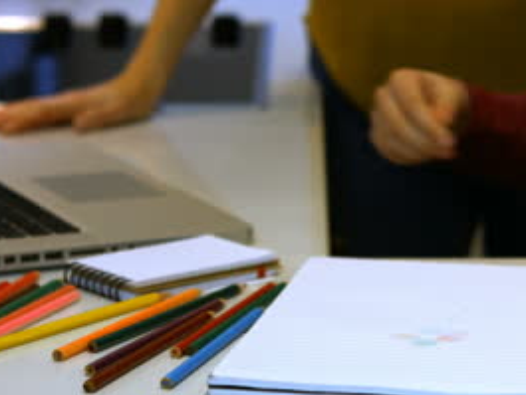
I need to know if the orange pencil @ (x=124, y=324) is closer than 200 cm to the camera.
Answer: yes
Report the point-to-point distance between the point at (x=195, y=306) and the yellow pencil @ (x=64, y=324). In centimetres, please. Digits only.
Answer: 7.7
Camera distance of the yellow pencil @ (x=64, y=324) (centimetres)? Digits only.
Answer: 101.2
